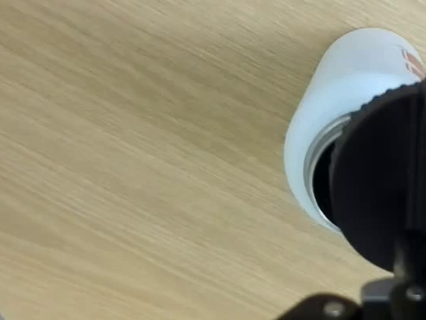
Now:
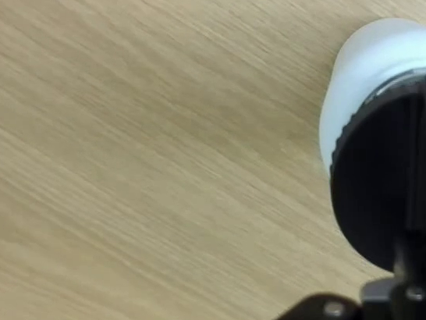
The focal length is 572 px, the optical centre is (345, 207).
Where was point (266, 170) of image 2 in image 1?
[264, 171]
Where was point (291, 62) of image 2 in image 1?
[278, 74]
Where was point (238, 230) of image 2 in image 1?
[244, 226]
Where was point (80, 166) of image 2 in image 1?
[101, 178]
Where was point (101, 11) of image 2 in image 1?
[105, 41]
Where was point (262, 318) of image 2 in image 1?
[273, 302]
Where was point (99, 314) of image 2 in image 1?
[130, 305]
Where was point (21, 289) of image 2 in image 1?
[61, 286]
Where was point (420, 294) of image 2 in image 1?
on the gripper
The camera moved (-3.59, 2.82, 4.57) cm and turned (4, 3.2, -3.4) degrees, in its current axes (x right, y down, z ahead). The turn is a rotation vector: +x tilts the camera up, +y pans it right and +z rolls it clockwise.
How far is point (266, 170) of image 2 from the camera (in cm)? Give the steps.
Match in image 1: (264, 171)
Lens distortion: small
Corrected for the turn = (264, 171) rotated by (-4, -3.2, 3.4) degrees = (232, 205)
Disparity in y = 205 - 170 = 35 px
Pixels from centre = 205 - 207 = -2 px
Depth = (focal length · move down - pixels from centre · move ahead) / disparity = (572 · 2.82 - (-2) · 4.57) / 35 = (1613.04 - (-9.14)) / 35 = 1622.18 / 35 = 46.3 cm
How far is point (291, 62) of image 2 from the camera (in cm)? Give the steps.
Match in image 1: (278, 74)
Lens distortion: small
Corrected for the turn = (278, 74) rotated by (-4, -3.2, 3.4) degrees = (253, 110)
Disparity in y = 110 - 62 = 48 px
Pixels from centre = 110 - 207 = -97 px
Depth = (focal length · move down - pixels from centre · move ahead) / disparity = (572 · 2.82 - (-97) · 4.57) / 48 = (1613.04 - (-443.29)) / 48 = 2056.33 / 48 = 42.8 cm
